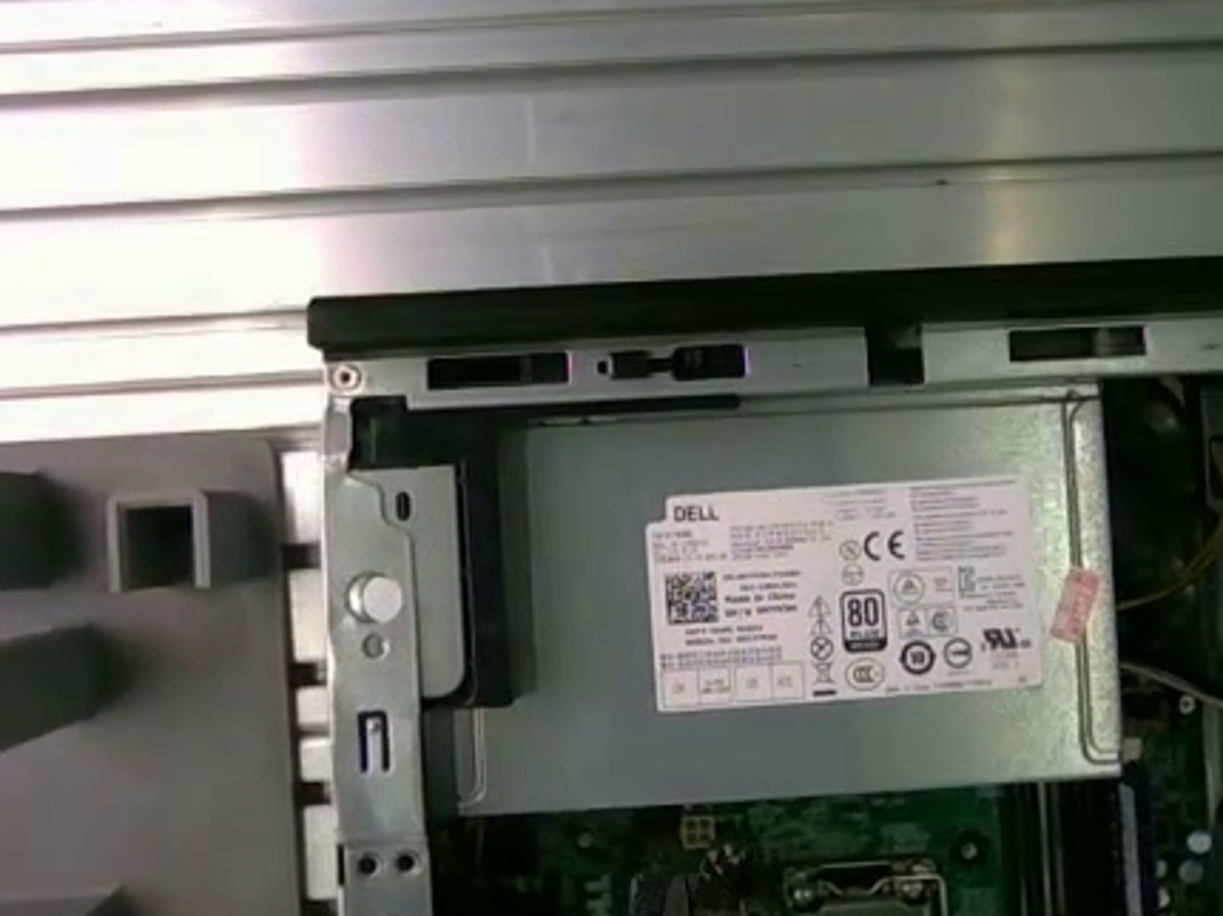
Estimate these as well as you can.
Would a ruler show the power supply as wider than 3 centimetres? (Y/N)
Y
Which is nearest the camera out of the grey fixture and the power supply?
the power supply
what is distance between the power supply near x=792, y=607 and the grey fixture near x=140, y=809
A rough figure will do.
25 centimetres
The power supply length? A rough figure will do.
12 centimetres
